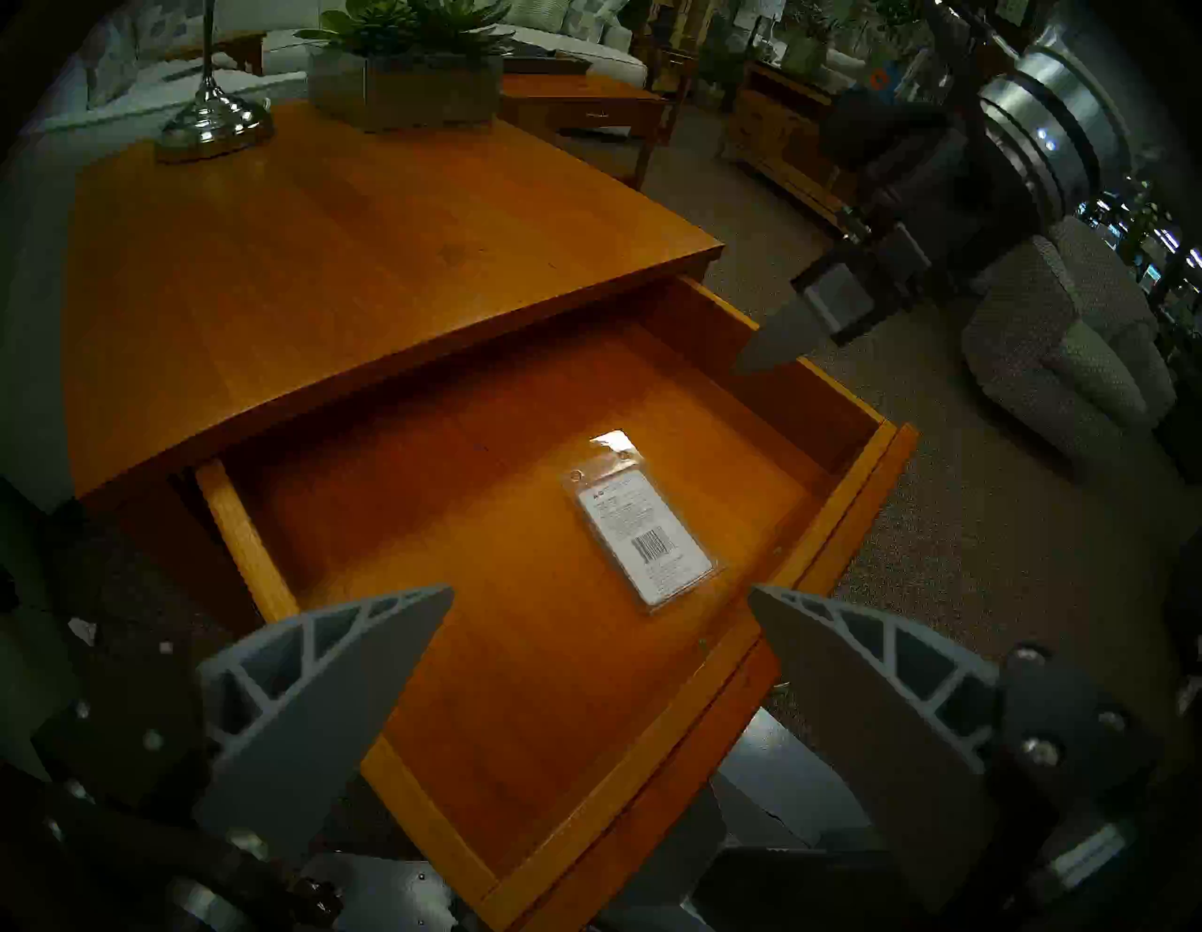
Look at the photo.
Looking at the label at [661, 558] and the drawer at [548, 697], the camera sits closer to the drawer.
